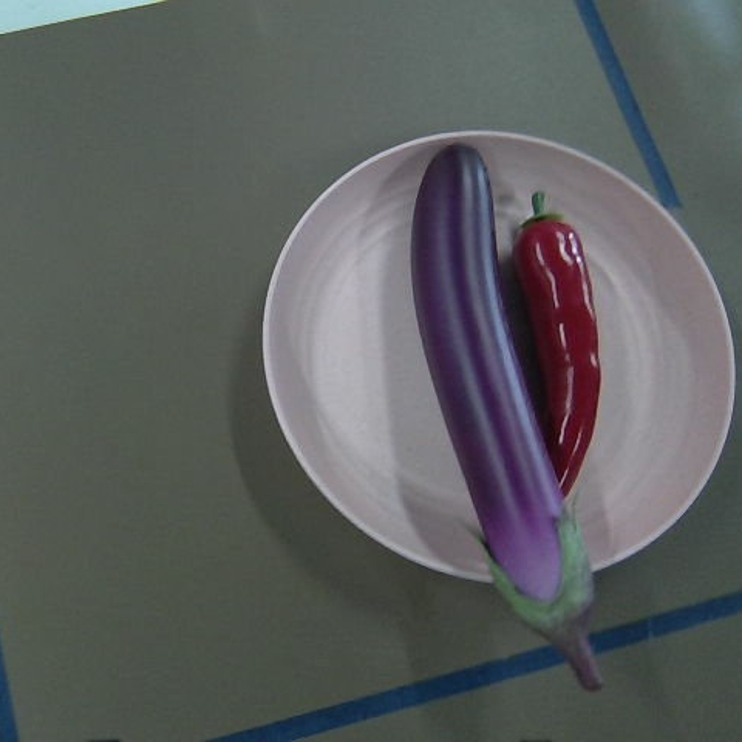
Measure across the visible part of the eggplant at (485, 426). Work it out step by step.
Actual size ≈ 3.9 cm
Opposite edges: (450, 435), (534, 414)
Size in pixels = √((534 − 450)² + (435 − 414)²) = 87 px
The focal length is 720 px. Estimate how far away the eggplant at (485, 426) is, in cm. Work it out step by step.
Distance from the camera = focal length × actual size / size in pixels = 720 × 3.9 / 87 = 32.3 cm
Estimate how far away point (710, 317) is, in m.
0.36
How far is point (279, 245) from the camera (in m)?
0.39
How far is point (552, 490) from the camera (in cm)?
32.2
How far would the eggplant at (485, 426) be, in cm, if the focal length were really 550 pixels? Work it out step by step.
Distance from the camera = focal length × actual size / size in pixels = 550 × 3.9 / 87 = 24.7 cm
